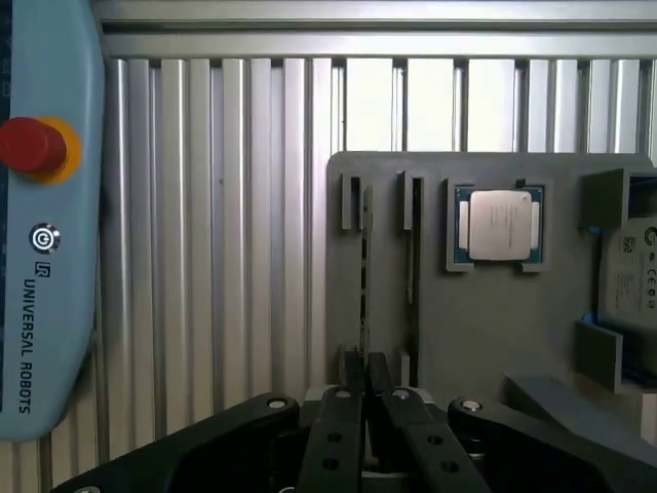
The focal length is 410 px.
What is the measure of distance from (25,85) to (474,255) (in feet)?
0.904

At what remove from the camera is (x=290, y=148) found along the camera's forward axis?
266mm

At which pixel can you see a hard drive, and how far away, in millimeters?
(628, 278), 226 millimeters

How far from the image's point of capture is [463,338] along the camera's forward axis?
0.259 m

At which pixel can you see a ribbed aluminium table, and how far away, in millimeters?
(227, 258), 268 millimeters

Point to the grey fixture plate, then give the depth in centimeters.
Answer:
[482,340], 25.9 centimeters

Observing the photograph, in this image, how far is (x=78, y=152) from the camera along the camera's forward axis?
0.224 metres

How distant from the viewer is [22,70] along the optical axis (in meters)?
0.223

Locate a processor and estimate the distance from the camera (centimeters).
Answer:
(500, 227), 24.3 centimeters

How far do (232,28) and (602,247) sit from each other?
276 mm

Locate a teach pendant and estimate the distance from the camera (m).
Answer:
(51,267), 0.228 m

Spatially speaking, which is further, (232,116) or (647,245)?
(232,116)

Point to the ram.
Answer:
(364,278)

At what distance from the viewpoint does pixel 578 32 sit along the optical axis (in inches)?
10.32

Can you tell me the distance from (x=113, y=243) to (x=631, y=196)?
318 mm

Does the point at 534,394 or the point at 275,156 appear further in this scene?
the point at 275,156

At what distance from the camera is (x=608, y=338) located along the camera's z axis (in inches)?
8.98

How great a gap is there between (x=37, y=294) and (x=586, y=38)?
14.77 inches

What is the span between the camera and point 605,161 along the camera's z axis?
0.256 m

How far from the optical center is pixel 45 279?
229mm

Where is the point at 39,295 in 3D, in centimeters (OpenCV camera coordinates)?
(-16.5, 2.5, 22.9)

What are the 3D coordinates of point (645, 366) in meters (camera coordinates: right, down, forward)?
(0.171, 0.062, 0.216)
